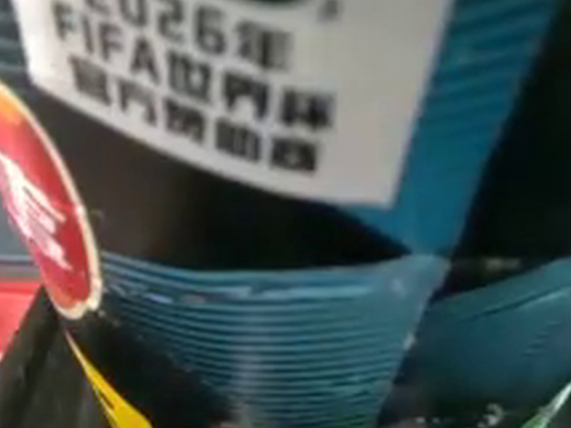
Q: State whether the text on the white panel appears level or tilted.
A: Tilted
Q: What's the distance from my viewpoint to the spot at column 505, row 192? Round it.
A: 5 cm.
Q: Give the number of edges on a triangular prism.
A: Nine
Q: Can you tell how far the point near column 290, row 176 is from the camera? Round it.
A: 5 cm.
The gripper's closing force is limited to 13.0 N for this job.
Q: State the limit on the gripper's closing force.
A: 13.0 N
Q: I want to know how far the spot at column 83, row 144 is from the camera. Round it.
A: 5 cm.
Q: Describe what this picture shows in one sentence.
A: A blurry close-up of black and blue product packaging with a white panel of dark printed text and a red and yellow emblem at the left.
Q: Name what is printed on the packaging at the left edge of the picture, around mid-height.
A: A red logo with a yellow border
